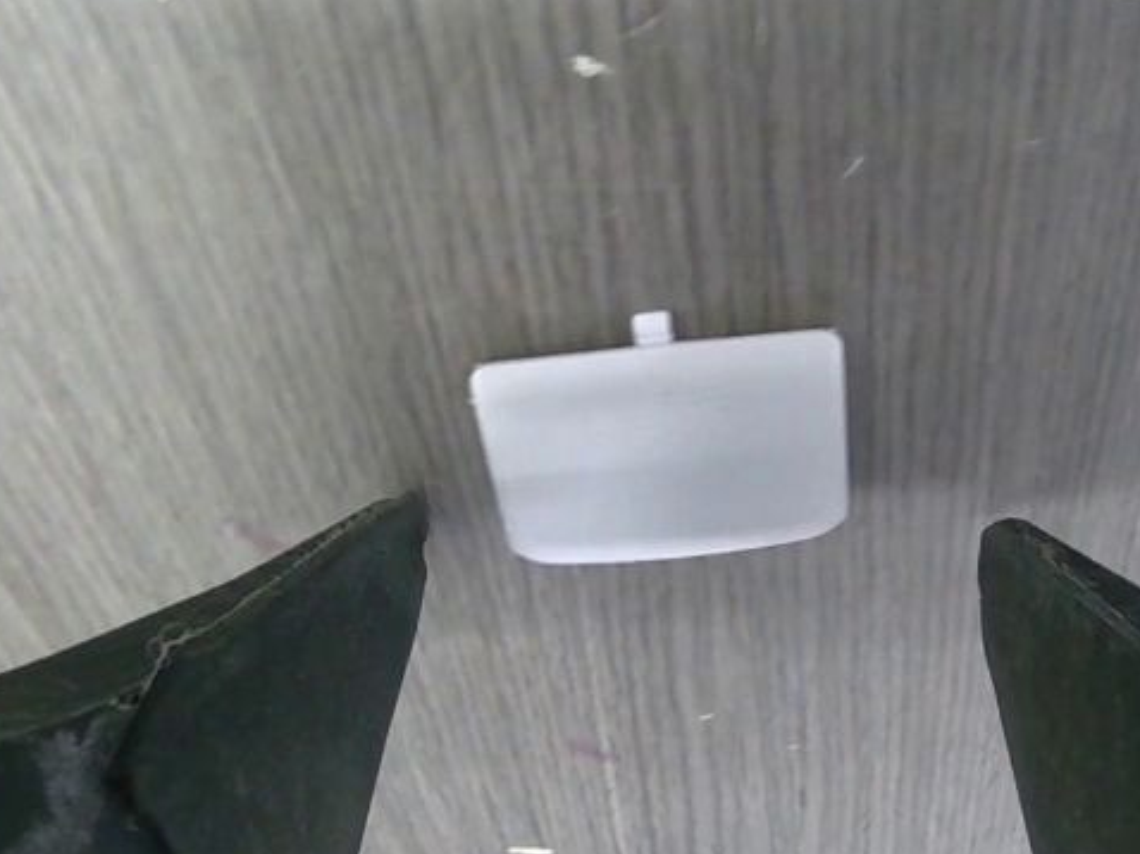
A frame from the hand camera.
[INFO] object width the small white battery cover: 2.0 in
